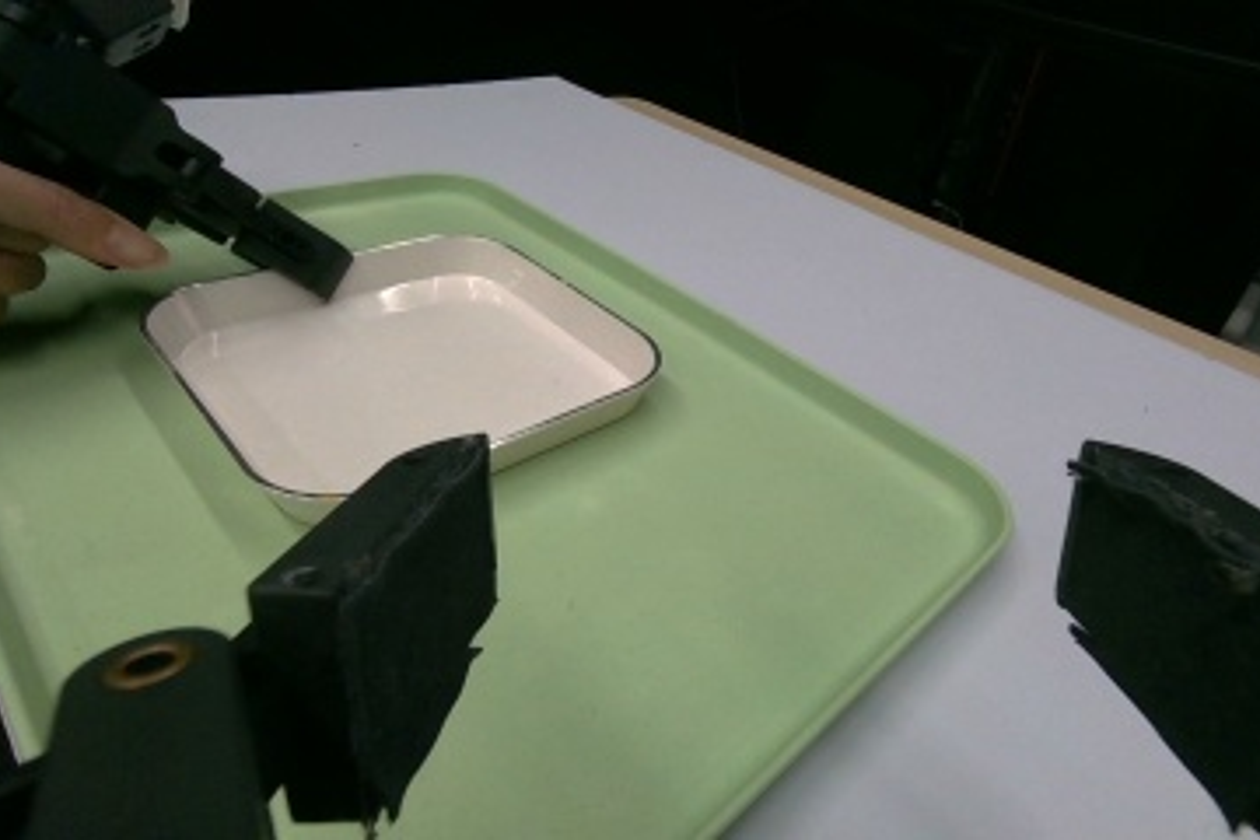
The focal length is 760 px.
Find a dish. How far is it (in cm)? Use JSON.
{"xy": [418, 351], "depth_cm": 31.3}
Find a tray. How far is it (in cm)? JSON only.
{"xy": [747, 526], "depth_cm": 25.5}
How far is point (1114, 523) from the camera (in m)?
0.083
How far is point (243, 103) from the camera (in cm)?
54.7
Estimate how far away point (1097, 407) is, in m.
0.361
